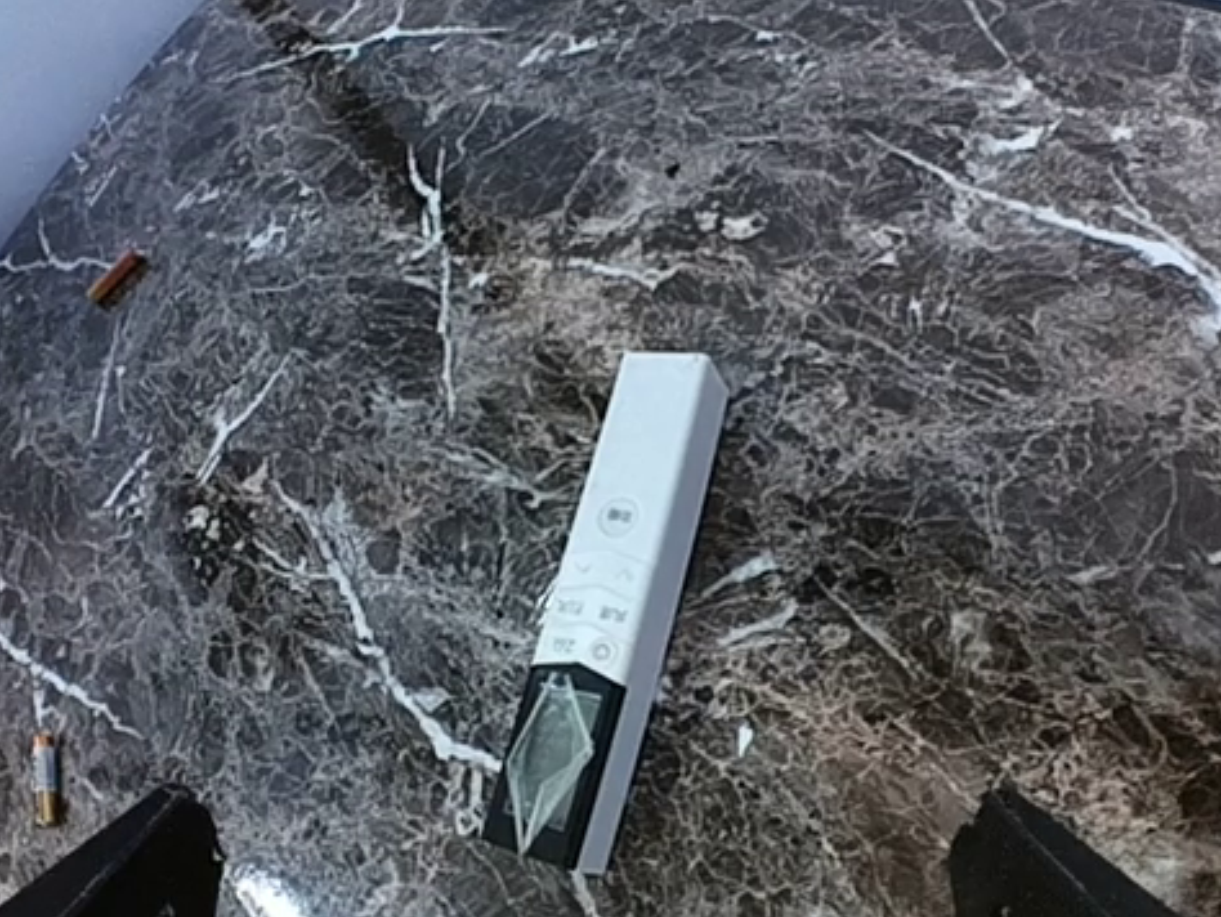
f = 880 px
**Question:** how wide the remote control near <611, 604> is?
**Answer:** Looks like 0.036 m.

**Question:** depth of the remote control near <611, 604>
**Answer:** It's roughly 0.233 m from the lens.

